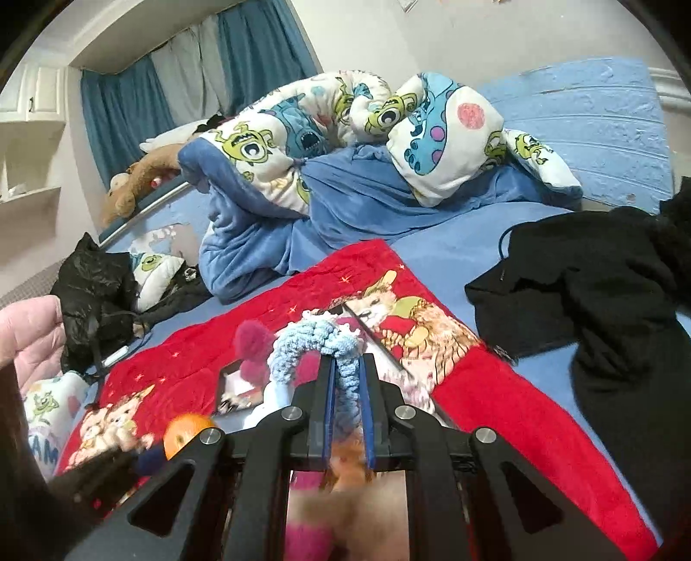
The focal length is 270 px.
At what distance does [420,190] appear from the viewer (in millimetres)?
669

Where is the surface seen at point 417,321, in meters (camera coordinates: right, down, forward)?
(0.092, 0.036, 0.325)

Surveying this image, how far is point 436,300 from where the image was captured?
14.28 inches

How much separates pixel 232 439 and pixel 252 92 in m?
1.950

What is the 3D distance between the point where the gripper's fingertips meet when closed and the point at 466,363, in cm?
16.6

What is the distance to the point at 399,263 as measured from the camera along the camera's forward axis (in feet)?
1.617

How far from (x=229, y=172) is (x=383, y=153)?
1.475ft

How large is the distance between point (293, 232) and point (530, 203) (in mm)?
671

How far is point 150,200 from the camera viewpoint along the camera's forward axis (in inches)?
38.72

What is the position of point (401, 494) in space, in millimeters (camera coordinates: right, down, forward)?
(28, 99, 101)

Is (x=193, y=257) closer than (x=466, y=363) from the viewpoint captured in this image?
No

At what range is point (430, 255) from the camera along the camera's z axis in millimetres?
512

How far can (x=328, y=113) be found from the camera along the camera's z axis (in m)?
0.824

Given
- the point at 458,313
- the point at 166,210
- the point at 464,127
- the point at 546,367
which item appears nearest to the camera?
the point at 546,367

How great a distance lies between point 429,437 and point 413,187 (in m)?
0.720

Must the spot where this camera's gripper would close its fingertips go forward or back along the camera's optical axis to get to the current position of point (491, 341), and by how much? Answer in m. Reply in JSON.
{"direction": "forward", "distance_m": 0.122}

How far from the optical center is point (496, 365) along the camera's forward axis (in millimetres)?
223

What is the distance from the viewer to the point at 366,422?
8.1 cm

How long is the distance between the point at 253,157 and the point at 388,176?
38.4 centimetres

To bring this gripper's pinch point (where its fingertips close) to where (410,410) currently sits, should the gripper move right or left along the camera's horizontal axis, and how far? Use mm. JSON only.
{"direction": "right", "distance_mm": 21}

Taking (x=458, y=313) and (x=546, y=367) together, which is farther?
(x=458, y=313)

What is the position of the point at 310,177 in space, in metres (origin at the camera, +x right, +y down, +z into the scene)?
(-0.103, -0.354, 0.758)

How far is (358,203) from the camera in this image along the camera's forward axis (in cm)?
71.6

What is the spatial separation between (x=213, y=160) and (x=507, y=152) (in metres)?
0.838

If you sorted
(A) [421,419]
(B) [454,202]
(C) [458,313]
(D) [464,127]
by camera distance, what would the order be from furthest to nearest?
(B) [454,202] > (D) [464,127] > (C) [458,313] > (A) [421,419]

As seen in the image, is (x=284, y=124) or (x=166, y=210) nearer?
(x=284, y=124)

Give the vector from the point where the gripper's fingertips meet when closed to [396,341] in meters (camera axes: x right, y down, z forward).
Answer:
(0.063, 0.023, 0.194)
